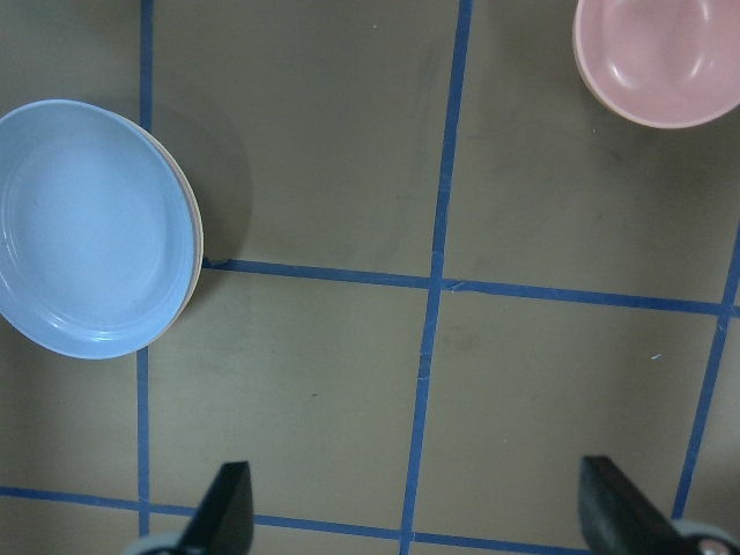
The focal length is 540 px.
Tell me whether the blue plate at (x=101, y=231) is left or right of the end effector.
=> Left.
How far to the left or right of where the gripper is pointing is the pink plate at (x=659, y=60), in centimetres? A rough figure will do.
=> Right: 20 cm.
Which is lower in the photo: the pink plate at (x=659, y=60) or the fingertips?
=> The fingertips.
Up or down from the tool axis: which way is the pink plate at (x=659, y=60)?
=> Up.
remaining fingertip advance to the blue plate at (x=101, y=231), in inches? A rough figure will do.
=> Around 12 in.
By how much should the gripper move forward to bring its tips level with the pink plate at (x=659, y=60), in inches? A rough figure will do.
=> Around 10 in.
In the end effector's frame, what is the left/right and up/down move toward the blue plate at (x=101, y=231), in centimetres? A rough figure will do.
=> Left: 24 cm; up: 6 cm.
